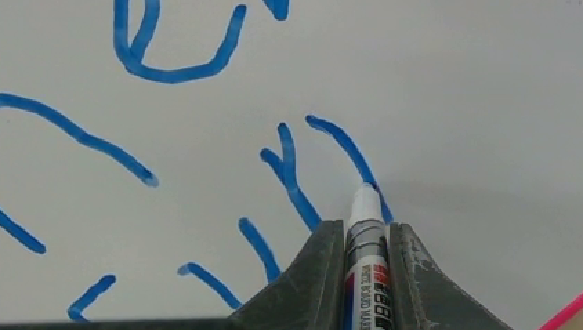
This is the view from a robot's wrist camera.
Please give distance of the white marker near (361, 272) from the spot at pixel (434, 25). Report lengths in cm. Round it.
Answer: About 9 centimetres
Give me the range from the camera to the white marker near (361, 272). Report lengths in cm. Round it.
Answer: About 12 centimetres
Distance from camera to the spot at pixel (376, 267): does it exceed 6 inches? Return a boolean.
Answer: False
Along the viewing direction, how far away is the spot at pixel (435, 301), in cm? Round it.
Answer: About 9 centimetres
